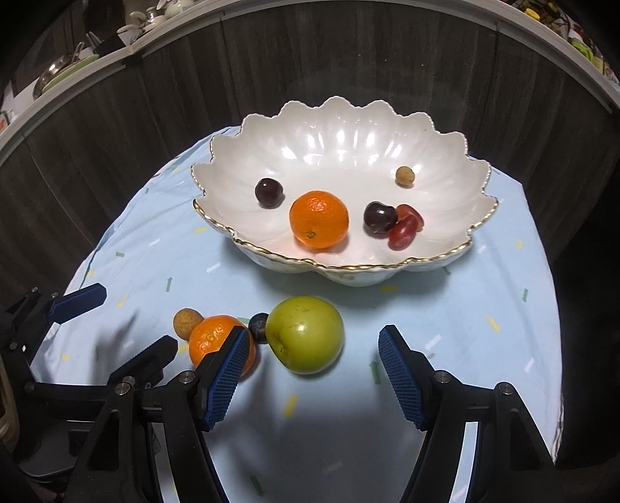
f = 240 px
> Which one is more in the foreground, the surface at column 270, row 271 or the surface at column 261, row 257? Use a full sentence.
In this photo, of the surface at column 270, row 271 and the surface at column 261, row 257, the one closer to the camera is the surface at column 261, row 257.
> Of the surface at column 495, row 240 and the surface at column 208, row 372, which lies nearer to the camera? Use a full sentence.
Measured from the camera, the closer of the surface at column 495, row 240 and the surface at column 208, row 372 is the surface at column 208, row 372.
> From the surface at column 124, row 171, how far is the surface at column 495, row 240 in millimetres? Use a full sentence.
The estimated distance from the surface at column 495, row 240 to the surface at column 124, row 171 is 949 mm.
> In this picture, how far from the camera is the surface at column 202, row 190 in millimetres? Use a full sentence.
Measured from the camera, the surface at column 202, row 190 is 182 mm away.
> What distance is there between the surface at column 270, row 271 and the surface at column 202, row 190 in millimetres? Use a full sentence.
A string stretched from the surface at column 270, row 271 to the surface at column 202, row 190 would measure 93 mm.
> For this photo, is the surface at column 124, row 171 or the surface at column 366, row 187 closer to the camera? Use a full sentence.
Between the surface at column 124, row 171 and the surface at column 366, row 187, the one closer to the camera is the surface at column 366, row 187.
